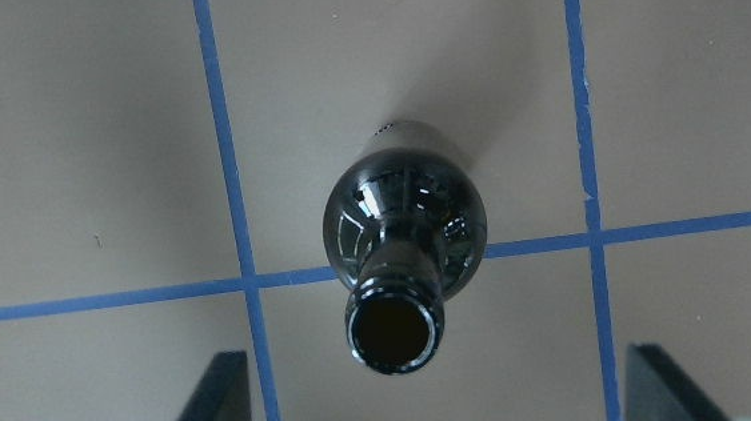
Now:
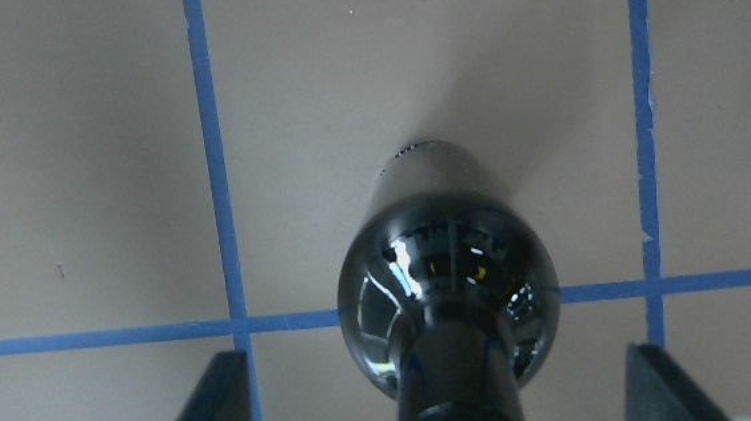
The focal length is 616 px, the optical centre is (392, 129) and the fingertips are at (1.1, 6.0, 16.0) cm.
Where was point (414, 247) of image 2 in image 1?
[377, 189]
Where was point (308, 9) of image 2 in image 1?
[299, 15]
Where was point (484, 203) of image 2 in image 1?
[436, 158]
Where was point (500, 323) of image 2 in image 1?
[437, 239]
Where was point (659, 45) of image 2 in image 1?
[591, 36]
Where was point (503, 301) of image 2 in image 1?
[441, 224]
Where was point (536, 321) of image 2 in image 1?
[467, 243]
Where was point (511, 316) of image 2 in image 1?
[446, 237]
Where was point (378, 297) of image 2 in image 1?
[349, 227]
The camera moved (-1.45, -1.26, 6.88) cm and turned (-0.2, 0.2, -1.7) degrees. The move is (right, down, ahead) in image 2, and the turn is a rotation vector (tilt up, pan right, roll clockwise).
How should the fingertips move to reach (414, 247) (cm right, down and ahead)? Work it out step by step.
In image 1: (377, 189)
Lens distortion: small
Without the rotation = (377, 189) rotated by (0.2, -0.2, 1.7) degrees = (373, 186)
Shift in y = 186 - 247 = -61 px
Pixels from centre = 186 - 129 = 57 px
Depth = (focal length * move down - pixels from centre * move ahead) / shift = (616 * (-1.26) - 57 * 6.88) / (-61) = (-776.16 - 392.16) / (-61) = -1168.32 / (-61) = 19.2 cm
Right of the camera = (x - centre x) * depth / focal length = (414 - 392) * 19.2 / 616 = 0.7 cm
Down from the camera = (y - centre y) * depth / focal length = (247 - 129) * 19.2 / 616 = 3.7 cm
Offset = (right, down, depth) - fingertips = (0.7, 3.7, 19.2) - (1.1, 6.0, 16.0) = (-0.4, -2.3, 3.2) cm
If I closed now, would that point be between the fingertips? no
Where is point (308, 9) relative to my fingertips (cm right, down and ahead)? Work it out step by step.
In image 1: (299, 15)
Lens distortion: small
Without the rotation = (299, 15) rotated by (0.2, -0.2, 1.7) degrees = (300, 10)
Shift in x = 300 - 308 = -8 px, too small to triangulate
Depth ≈ 33.9 cm
Right of the camera = (x - centre x) * depth / focal length = (308 - 392) * 33.9 / 616 = -4.6 cm
Down from the camera = (y - centre y) * depth / focal length = (9 - 129) * 33.9 / 616 = -6.6 cm
Offset = (right, down, depth) - fingertips = (-4.6, -6.6, 33.9) - (1.1, 6.0, 16.0) = (-5.7, -12.6, 17.9) cm
If I closed now, would that point be between the fingertips? no
